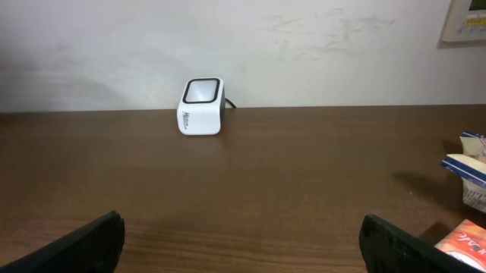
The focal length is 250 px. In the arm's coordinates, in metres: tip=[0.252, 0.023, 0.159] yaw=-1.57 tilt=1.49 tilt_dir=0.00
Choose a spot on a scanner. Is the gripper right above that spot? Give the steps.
Scanner: pixel (202, 106)
Where the gripper would land: below the image
Error right in the image ≈ -0.087 m
Error up in the image ≈ 0.398 m
Image right, in the arm's axes = (cos(yaw), sin(yaw)) = (cos(-1.57), sin(-1.57)) = (0.001, -1.000)
Image up, in the arm's axes = (-sin(yaw), cos(yaw)) = (1.000, 0.001)
Move = error right * image right + error up * image up = -0.087 * (0.001, -1.000) + 0.398 * (1.000, 0.001) = (0.398, 0.087) m
Goal = tip + move = (0.252, 0.023) + (0.398, 0.087) = (0.650, 0.110) m
Distance to move = sqrt(0.398^2 + 0.087^2) = 0.407 m
Lined up (within 0.02 m)? 0.407 >= 0.02, so no
